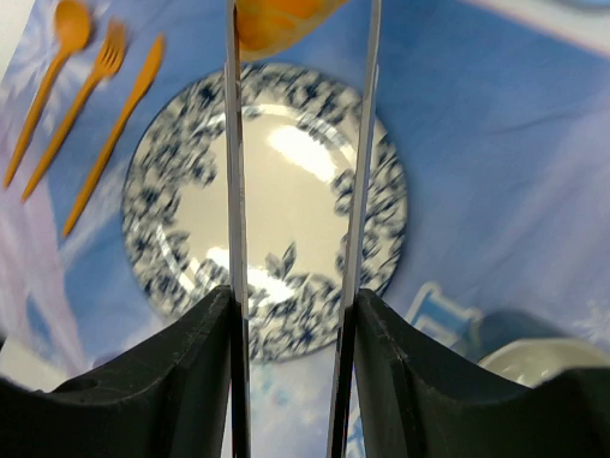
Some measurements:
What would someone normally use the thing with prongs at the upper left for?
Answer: Picking up food to eat
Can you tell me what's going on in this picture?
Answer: A gripper with two long thin fingers is reaching over a table covered in blue and white cloth, with something orange near its fingertips. Below it is a cream plate with a dark floral border, and orange cutlery lies to the left. A pale, round-rimmed dish is partly visible at the lower right.
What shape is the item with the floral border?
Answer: Round
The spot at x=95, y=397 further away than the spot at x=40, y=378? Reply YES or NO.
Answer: NO.
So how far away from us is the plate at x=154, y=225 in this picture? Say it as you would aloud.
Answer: Thirty-seven centimetres.
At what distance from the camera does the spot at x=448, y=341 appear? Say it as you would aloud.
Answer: Thirty-three centimetres.
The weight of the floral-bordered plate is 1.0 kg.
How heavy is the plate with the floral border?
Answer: 1.0 kg
